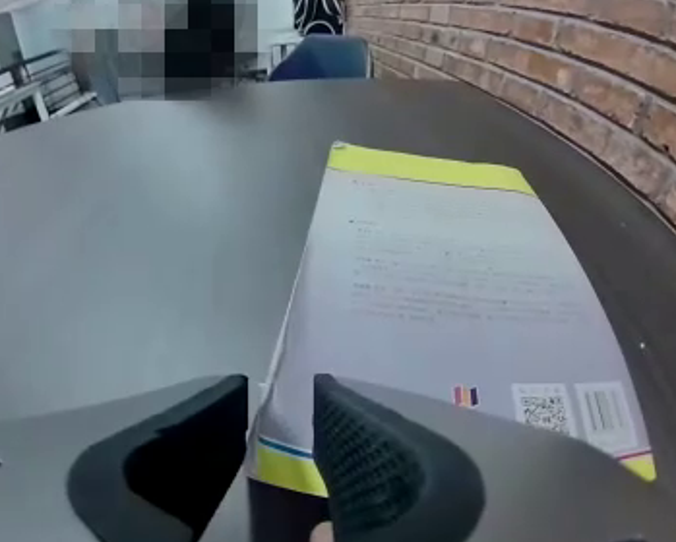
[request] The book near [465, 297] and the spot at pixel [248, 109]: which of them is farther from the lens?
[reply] The spot at pixel [248, 109]
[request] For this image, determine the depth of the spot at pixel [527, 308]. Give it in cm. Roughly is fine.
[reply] 15 centimeters
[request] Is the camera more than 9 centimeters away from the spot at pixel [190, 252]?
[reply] Yes
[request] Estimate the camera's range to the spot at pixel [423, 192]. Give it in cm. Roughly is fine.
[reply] 22 centimeters
